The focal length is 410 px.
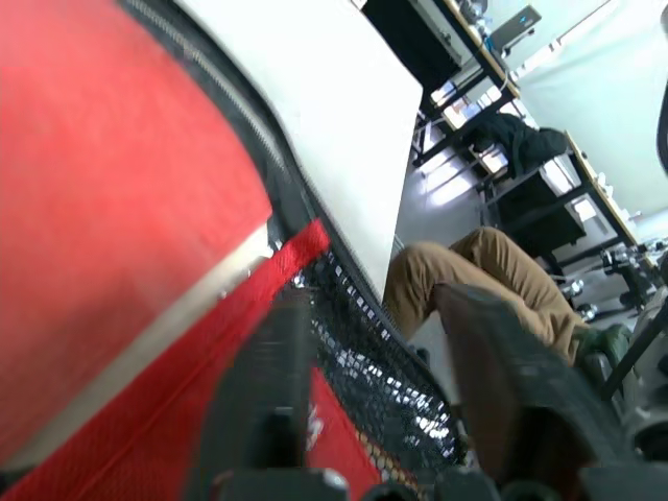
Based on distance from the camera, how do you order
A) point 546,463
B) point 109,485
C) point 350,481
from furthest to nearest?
point 350,481 > point 109,485 > point 546,463

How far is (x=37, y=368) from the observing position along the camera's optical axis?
10.7cm

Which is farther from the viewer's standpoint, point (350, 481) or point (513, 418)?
point (350, 481)

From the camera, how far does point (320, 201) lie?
0.735ft

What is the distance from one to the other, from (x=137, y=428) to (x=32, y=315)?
0.042 meters

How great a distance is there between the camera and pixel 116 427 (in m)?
0.112

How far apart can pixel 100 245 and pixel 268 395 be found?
0.095 metres

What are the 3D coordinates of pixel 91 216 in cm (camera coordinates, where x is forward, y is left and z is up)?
(13.0, 7.8, 1.1)

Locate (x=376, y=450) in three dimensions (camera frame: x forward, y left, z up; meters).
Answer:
(0.146, -0.014, -0.071)

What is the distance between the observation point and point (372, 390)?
157 millimetres

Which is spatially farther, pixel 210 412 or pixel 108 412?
pixel 108 412

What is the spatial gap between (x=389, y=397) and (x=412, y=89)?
505 mm

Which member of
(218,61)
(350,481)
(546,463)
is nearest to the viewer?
(546,463)

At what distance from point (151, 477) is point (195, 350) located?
0.118ft

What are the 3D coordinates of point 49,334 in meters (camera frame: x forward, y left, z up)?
(0.112, 0.079, -0.023)

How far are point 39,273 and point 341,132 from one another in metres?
0.261

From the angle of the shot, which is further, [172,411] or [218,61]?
[218,61]

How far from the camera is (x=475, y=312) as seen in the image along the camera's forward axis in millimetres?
84

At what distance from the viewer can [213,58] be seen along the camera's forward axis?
0.704 ft

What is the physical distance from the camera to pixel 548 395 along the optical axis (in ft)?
0.202

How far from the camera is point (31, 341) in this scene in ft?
0.355

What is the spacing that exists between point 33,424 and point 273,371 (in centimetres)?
7.8

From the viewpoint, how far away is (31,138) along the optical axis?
128 mm
